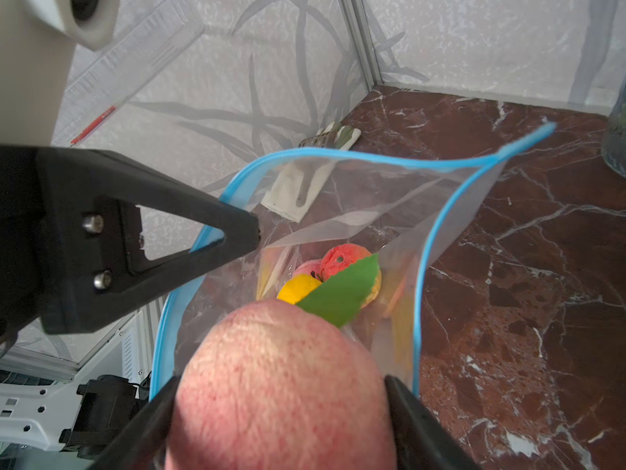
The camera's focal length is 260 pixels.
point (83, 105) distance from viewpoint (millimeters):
410
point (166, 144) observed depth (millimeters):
509
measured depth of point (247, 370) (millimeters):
71
